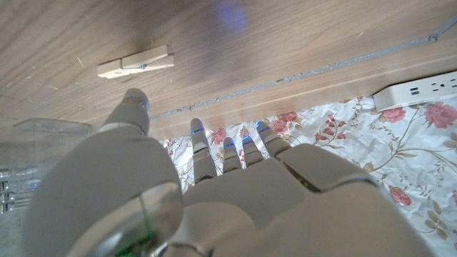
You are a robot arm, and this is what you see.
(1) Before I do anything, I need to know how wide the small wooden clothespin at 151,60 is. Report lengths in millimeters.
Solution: 18 millimeters
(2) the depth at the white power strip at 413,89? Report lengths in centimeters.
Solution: 35.8 centimeters
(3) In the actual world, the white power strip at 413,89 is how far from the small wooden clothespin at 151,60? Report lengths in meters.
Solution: 0.532 meters
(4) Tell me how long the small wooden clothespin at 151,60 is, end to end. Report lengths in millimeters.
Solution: 77 millimeters
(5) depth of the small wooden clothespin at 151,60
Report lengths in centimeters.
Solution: 15.9 centimeters
